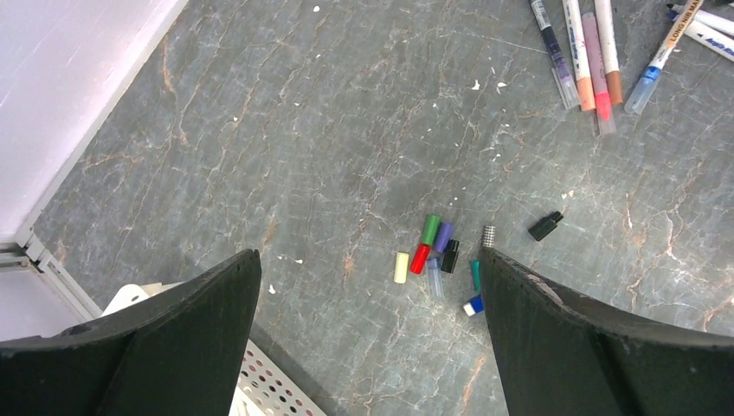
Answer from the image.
Depth-wise, along the approach, the white pen at pixel (710, 19) lies in front of the fingers by 10.4 inches.
Horizontally, the white pen at pixel (710, 19) is offset from the gripper to the right.
